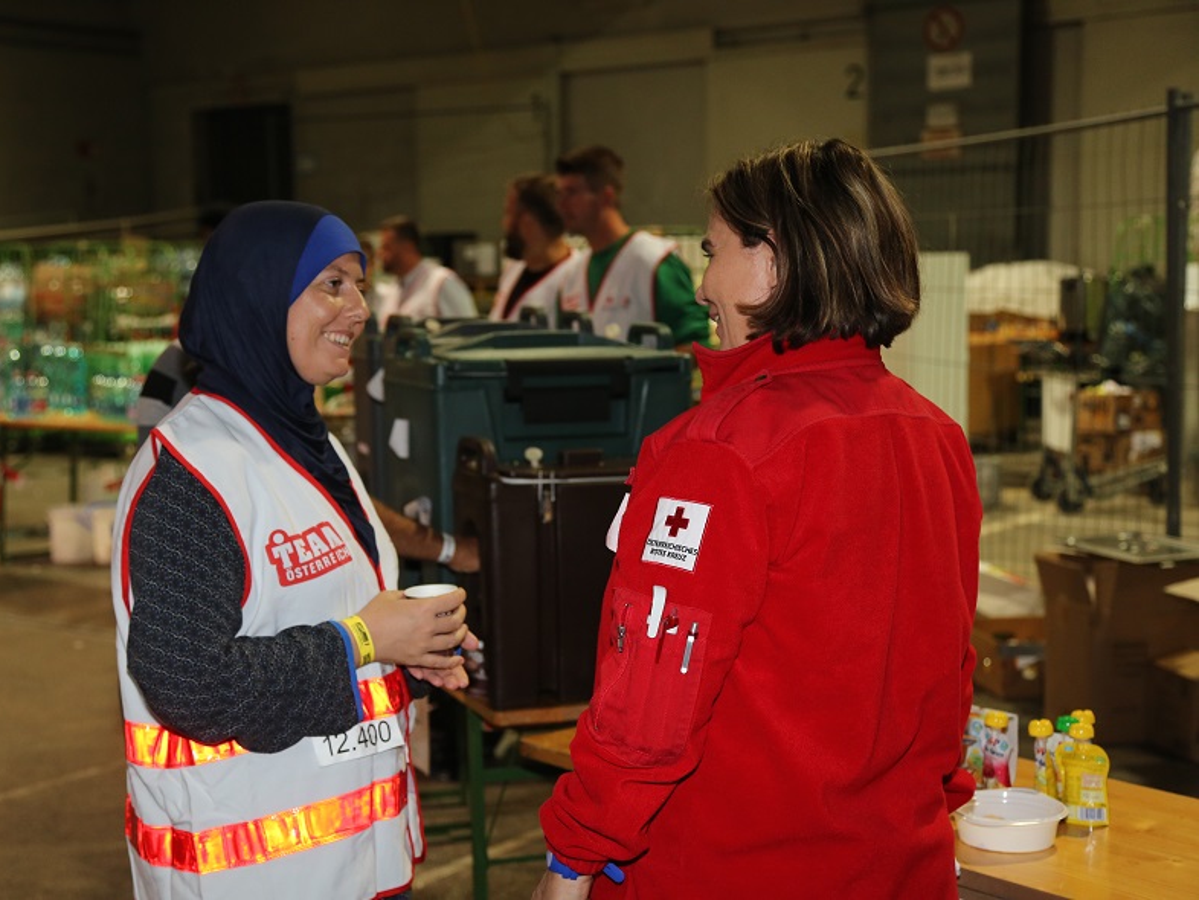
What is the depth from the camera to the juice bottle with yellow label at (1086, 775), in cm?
256.1
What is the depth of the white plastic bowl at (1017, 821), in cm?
243.0
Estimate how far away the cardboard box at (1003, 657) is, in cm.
545.3
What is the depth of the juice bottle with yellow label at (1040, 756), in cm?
270.5
